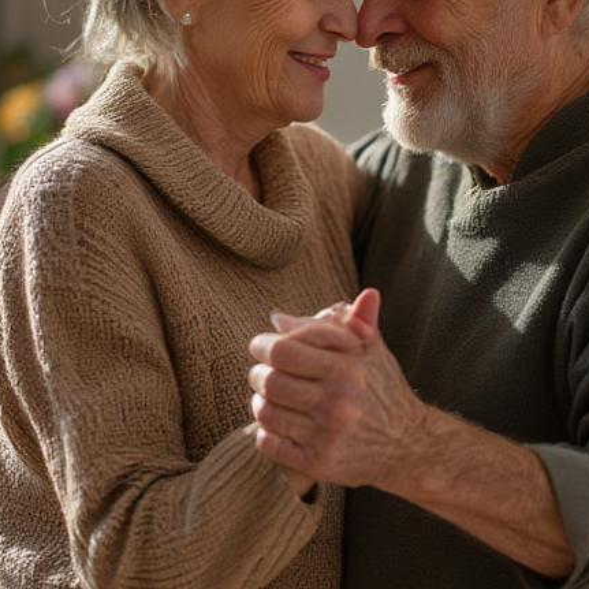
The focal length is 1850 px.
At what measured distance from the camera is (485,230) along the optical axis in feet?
5.55

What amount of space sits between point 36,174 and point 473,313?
411 mm

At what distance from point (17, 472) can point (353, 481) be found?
37 cm

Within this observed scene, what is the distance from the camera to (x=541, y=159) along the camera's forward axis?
5.51ft

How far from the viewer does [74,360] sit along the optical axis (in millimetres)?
1460

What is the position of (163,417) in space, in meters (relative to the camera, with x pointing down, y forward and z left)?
(0.10, 1.48, 0.10)

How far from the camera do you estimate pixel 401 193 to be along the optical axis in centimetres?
192

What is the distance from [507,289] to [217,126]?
12.2 inches

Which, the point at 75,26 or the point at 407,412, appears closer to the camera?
the point at 407,412

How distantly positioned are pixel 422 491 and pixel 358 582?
1.03ft

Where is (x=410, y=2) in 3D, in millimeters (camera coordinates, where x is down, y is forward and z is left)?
(-274, 1731, -109)

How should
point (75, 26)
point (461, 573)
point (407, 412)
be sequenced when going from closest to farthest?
point (407, 412) < point (461, 573) < point (75, 26)

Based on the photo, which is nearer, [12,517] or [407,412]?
[407,412]

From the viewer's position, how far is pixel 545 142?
1.68 metres

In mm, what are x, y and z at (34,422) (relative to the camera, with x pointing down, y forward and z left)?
(103, 1490, 208)

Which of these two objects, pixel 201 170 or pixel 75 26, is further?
pixel 75 26

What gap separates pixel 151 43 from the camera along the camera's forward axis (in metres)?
1.68

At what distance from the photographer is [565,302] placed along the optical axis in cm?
154

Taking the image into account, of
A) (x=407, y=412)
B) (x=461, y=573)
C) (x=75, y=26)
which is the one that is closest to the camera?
(x=407, y=412)

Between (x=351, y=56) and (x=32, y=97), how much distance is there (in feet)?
5.35

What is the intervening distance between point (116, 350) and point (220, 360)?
12 centimetres

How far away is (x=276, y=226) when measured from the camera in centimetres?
167

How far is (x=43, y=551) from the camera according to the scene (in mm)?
1559
